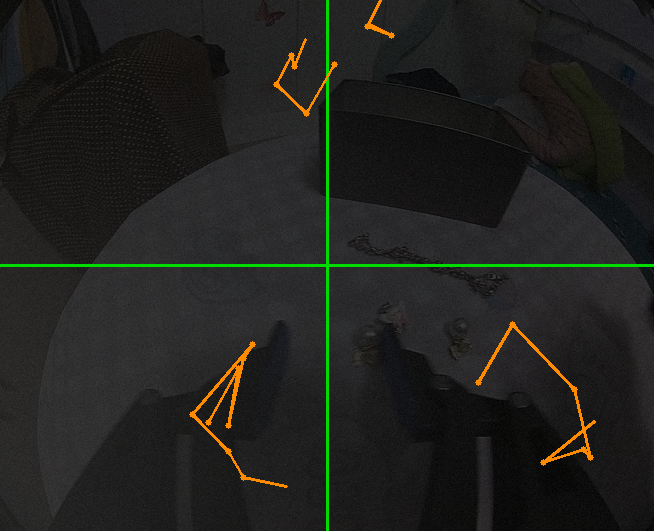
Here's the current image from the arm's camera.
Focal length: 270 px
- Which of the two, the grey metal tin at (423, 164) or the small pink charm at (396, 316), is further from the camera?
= grey metal tin
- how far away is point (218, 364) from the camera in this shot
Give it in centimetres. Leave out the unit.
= 11.8
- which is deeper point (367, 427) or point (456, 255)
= point (456, 255)
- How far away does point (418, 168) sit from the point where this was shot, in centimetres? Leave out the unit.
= 16.0
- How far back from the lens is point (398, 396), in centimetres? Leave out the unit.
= 8.3
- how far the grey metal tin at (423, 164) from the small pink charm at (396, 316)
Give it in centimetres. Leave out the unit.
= 9.7
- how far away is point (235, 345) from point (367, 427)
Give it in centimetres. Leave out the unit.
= 7.3
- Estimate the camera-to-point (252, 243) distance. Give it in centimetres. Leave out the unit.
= 16.6
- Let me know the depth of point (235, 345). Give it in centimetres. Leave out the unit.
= 12.5
